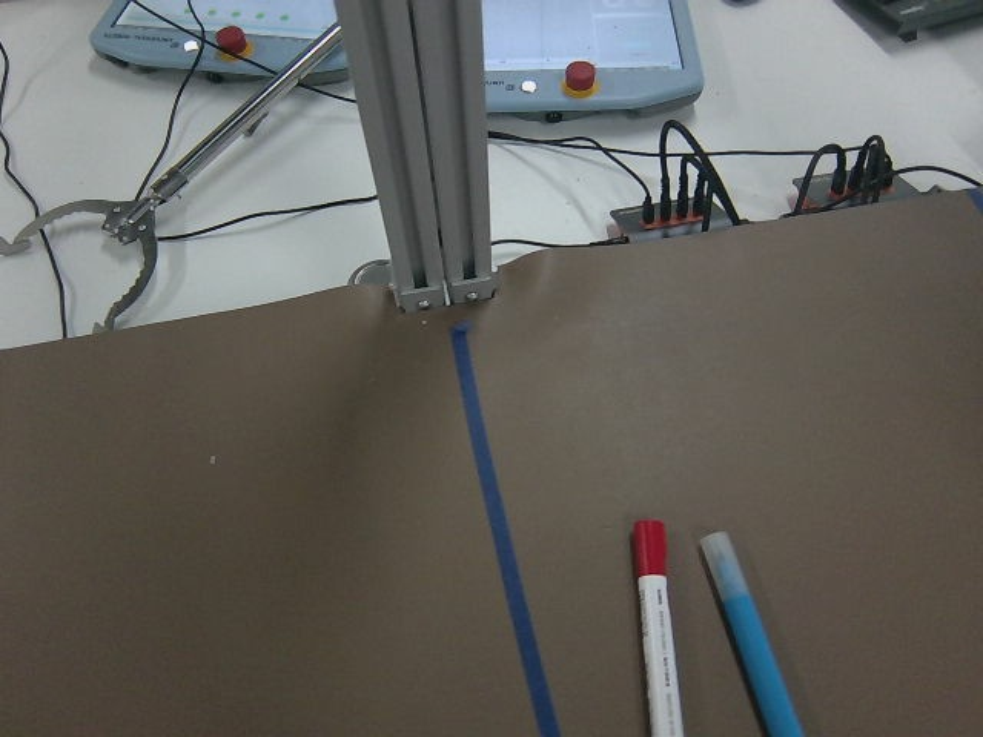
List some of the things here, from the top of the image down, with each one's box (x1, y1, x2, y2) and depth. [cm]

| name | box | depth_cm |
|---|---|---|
| aluminum profile post | [336, 0, 496, 312] | 32.7 |
| metal grabber tool | [0, 23, 343, 332] | 63.9 |
| red and white marker | [633, 521, 683, 737] | 39.3 |
| blue marker | [700, 531, 803, 737] | 36.0 |

